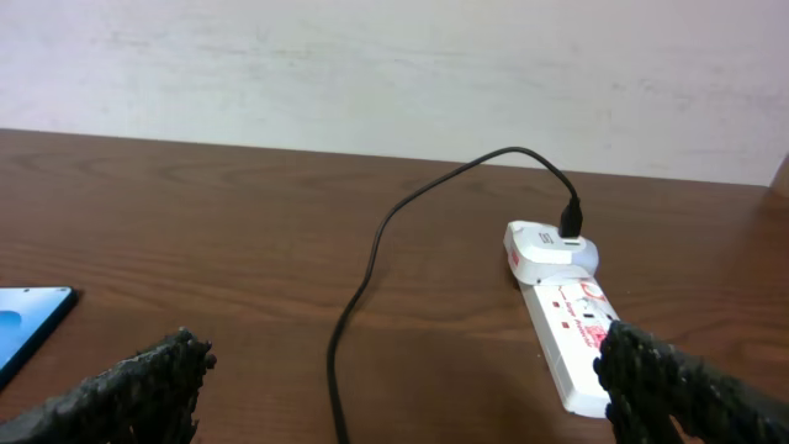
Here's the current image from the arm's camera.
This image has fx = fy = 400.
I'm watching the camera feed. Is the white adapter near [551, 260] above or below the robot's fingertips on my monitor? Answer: above
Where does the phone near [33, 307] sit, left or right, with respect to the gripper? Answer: left
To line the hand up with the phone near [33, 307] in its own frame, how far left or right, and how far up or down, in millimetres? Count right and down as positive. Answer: [-280, 120]
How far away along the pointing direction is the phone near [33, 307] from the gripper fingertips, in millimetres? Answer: 179
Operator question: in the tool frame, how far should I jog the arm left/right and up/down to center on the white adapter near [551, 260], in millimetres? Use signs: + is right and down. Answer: [129, 94]
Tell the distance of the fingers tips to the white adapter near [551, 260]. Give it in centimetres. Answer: 26.4
